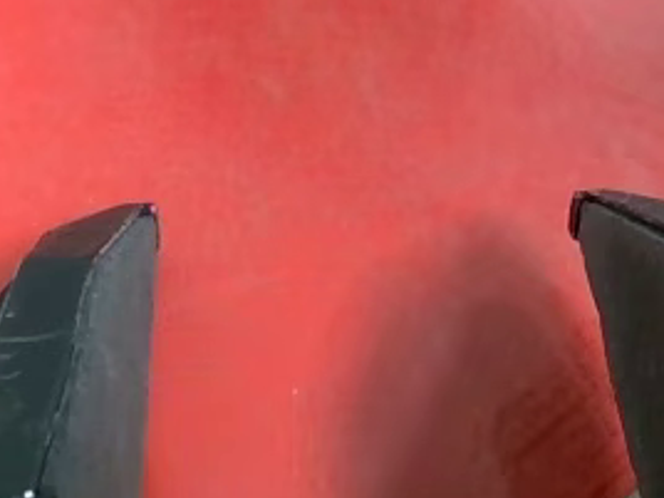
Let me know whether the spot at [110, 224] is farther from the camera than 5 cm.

Yes.

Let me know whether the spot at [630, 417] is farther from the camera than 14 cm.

No.

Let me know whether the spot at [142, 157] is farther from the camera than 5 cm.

Yes.

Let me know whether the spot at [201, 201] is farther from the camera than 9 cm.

Yes.

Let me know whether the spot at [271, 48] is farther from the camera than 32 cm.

No.

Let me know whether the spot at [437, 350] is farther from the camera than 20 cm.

No.

